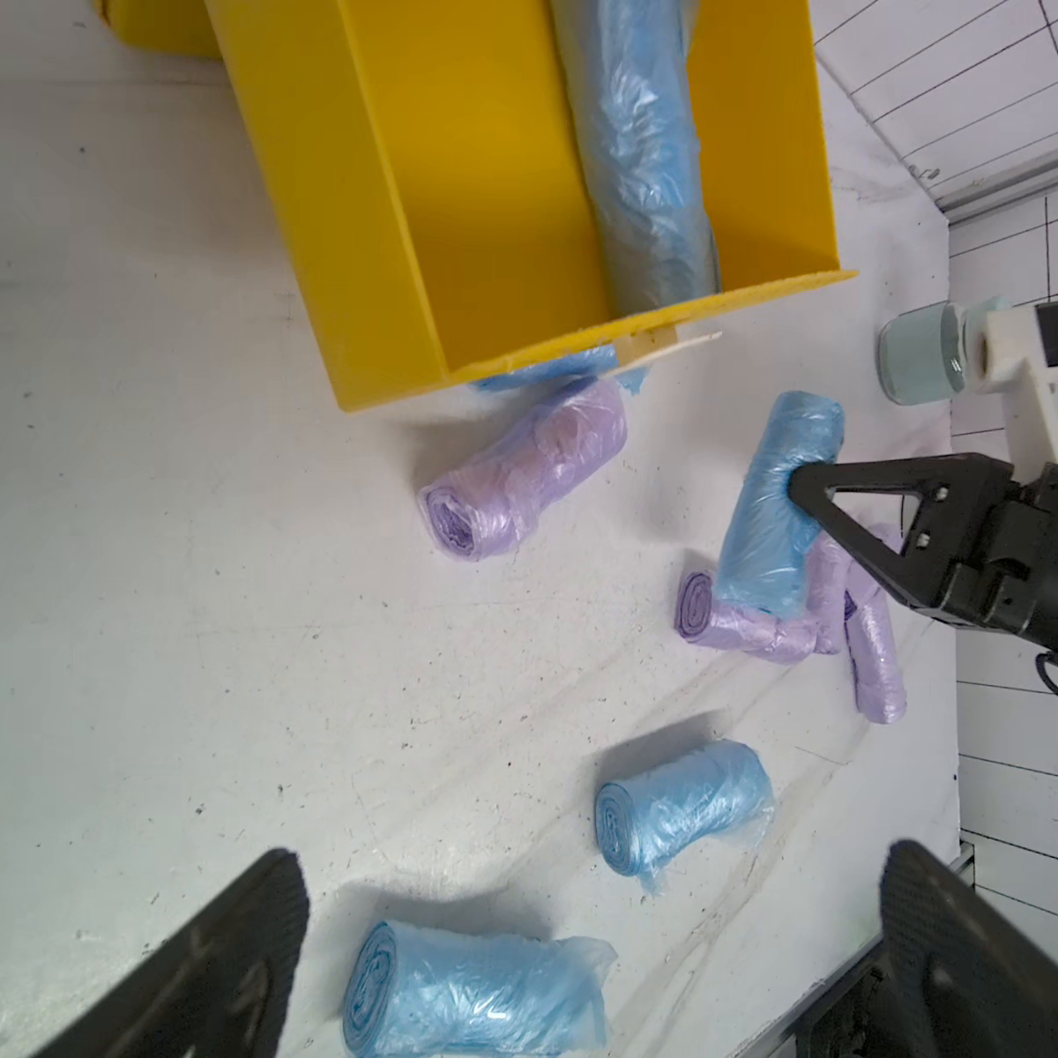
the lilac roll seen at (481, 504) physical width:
33 mm
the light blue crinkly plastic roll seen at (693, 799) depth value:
308 mm
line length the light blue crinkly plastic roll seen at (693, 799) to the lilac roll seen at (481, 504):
187 mm
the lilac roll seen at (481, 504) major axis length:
105 mm
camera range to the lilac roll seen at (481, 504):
229 mm
